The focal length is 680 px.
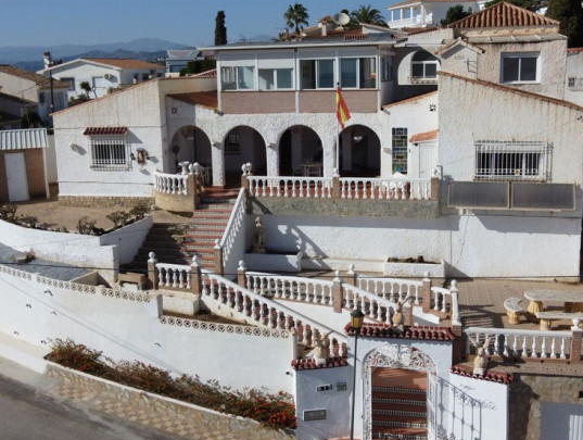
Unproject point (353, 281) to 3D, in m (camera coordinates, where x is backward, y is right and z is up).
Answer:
(-19.43, 1.77, -1.77)

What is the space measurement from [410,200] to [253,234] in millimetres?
5513

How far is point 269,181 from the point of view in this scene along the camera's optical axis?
23.3 m

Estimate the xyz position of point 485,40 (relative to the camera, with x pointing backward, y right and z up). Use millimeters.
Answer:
(-23799, 6865, 6328)

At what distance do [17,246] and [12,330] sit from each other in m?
3.18

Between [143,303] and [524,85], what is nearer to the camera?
[143,303]

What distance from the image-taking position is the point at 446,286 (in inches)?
840

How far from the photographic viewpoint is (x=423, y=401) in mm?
16803

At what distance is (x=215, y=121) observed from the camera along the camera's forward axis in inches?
1035

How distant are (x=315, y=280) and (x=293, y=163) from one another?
10.9 metres

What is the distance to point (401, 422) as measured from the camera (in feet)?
54.4

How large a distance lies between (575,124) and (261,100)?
11270mm

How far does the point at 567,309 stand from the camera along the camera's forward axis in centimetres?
1798

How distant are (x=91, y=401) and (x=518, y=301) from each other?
12.0 m

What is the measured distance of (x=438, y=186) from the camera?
21.5m

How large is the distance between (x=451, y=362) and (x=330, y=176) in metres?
10.9

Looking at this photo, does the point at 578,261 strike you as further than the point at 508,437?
Yes

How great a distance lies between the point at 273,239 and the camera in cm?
2342

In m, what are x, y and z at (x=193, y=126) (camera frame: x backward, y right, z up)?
(-27.12, -3.89, 3.72)

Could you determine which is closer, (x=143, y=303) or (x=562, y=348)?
(x=562, y=348)

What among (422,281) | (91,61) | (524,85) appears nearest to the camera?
(422,281)

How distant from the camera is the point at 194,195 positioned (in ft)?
78.3

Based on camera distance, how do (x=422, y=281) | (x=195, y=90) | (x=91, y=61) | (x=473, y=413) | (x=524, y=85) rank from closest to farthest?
(x=473, y=413) < (x=422, y=281) < (x=524, y=85) < (x=195, y=90) < (x=91, y=61)
